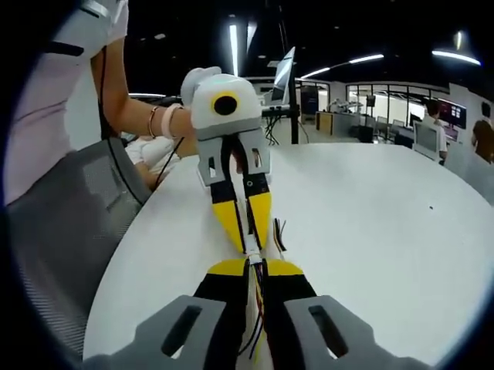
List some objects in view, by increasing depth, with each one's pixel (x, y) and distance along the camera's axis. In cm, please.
- pink wristband: [167, 116]; 23.3 cm
- computer monitor: [280, 95]; 55.9 cm
- office chair: [382, 126]; 355.4 cm

